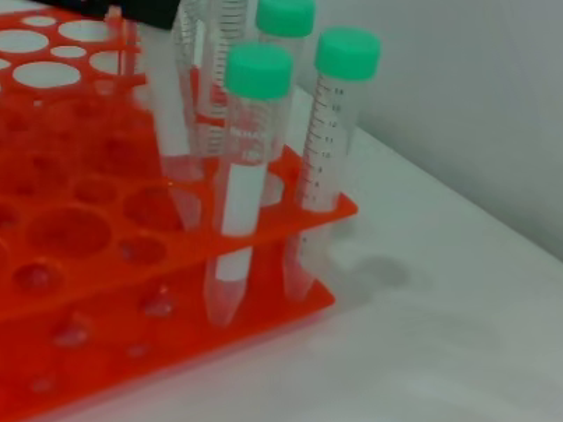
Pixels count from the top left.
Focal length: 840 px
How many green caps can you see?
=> I can see three green caps.
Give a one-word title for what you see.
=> Labware
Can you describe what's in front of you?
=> A red rack with round holes of different sizes stands on a pale surface. Several clear plastic tubes with pointed bottoms are held upright in it, and some have green caps. Part of something black shows at the top left, and the wall behind is plain and grey.
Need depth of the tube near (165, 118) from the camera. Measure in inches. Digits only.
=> 12.3
